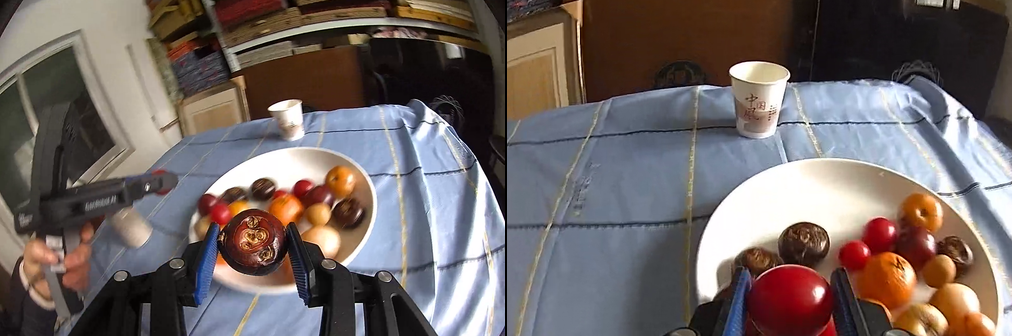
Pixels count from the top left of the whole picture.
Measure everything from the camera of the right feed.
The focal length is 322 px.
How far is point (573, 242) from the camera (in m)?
0.26
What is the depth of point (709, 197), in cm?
32.4
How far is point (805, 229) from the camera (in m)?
0.27
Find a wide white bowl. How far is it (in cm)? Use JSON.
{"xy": [741, 210], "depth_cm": 27.6}
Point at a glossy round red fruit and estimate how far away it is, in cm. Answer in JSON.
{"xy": [790, 304], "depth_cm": 10.2}
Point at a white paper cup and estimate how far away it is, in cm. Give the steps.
Position in the image: (758, 98)
Edges: (733, 99), (783, 99)
Apparent span = 783 - 733 = 50 px
Actual span ~ 6.1 cm
Depth = focal length * actual span / apparent span = 322 * 6.1 / 50 = 39.3 cm
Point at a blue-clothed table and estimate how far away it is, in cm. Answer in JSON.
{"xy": [586, 195], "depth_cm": 30.4}
